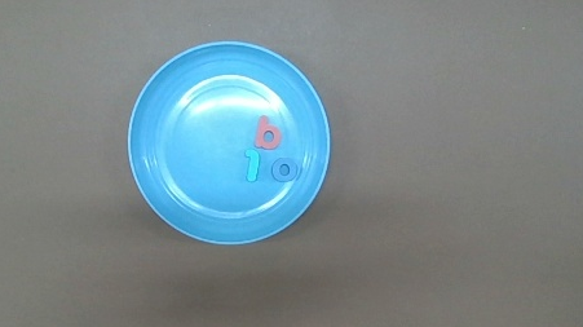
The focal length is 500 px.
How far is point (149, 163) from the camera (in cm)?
50.5
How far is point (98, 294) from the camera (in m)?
0.544
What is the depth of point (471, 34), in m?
0.496
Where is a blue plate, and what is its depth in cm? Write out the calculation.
Location: (230, 127)
Edges: (228, 42), (228, 243)
Size in the image = 243 - 42 = 201 px
True size ≈ 19.8 cm
Depth = focal length * true size / size in the image = 500 * 19.8 / 201 = 49.3 cm
